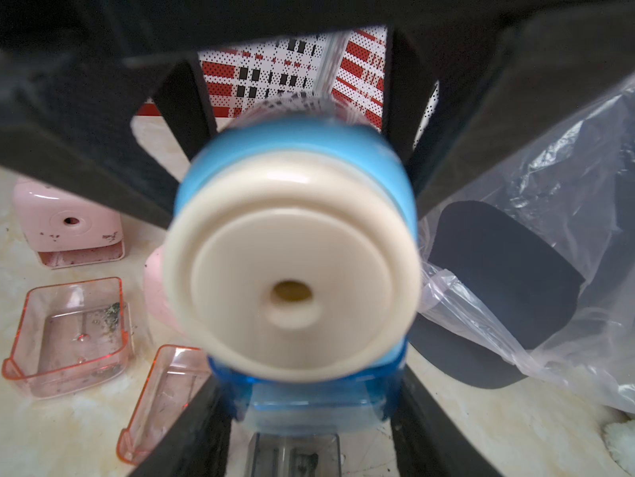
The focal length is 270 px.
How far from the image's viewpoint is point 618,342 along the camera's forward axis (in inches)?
6.55

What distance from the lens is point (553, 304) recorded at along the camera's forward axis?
0.581 ft

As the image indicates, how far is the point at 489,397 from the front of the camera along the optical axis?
28.4 centimetres

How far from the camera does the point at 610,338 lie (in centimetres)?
16.7

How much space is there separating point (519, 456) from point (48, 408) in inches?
14.51

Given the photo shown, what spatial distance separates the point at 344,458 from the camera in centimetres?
19.8

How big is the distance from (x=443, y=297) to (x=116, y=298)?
0.27 m

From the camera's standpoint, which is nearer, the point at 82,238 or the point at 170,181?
the point at 170,181

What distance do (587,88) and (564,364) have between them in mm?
222

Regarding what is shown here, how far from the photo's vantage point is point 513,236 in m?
0.17

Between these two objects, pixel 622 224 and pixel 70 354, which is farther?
pixel 70 354

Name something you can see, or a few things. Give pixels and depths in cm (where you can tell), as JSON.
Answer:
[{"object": "pink sharpener", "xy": [68, 222], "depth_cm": 18.3}, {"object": "blue tray", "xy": [315, 400]}, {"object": "grey tray", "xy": [290, 454], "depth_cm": 18.5}]

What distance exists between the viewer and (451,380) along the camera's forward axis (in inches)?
11.08

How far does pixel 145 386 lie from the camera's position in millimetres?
177

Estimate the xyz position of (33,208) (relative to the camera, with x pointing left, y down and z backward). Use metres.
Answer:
(0.185, -0.018, -0.166)

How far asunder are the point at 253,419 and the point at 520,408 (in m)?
0.33

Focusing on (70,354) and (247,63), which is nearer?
(70,354)

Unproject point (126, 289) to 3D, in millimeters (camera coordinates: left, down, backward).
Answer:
(164, 40, -222)
